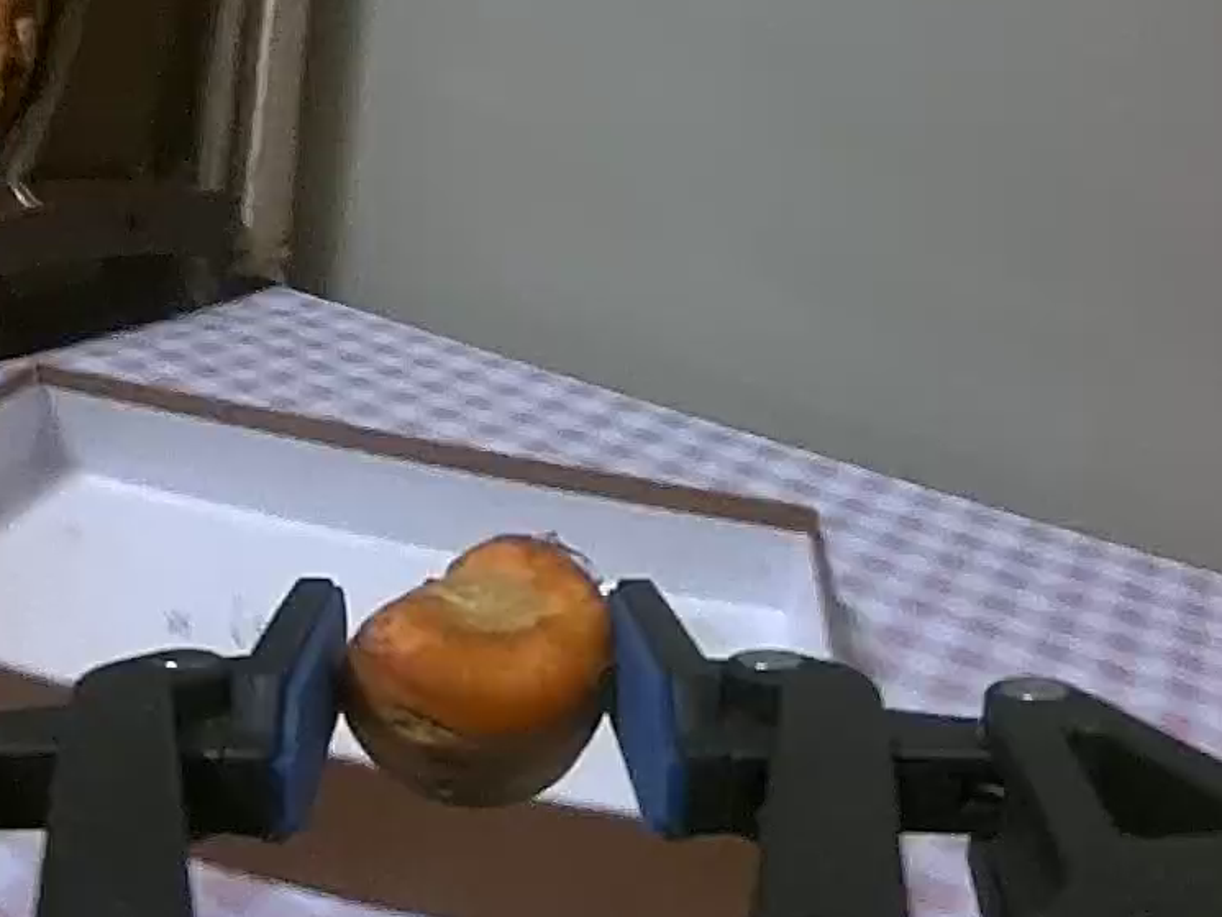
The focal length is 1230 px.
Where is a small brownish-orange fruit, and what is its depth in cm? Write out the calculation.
Position in the image: (483, 675)
Opposite edges: (373, 758), (604, 603)
Apparent span = √((604 - 373)² + (758 - 603)²) = 278 px
True span ≈ 3.0 cm
Distance = focal length × true span / apparent span = 1230 × 3.0 / 278 = 13.3 cm
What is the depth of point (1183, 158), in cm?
54.9
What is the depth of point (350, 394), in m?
0.658
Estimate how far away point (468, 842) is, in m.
0.271
